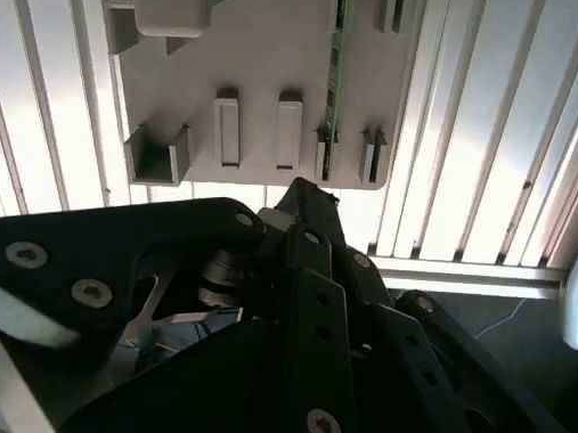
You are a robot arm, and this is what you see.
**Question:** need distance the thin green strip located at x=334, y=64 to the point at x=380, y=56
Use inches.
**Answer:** 1.3

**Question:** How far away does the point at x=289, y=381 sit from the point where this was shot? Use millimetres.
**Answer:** 69

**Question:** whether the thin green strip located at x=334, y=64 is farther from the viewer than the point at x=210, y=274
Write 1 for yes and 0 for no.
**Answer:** 1

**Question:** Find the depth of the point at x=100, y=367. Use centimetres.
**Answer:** 7.3

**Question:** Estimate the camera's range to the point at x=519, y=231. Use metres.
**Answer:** 0.405

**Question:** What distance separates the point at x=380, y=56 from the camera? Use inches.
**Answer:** 12.8

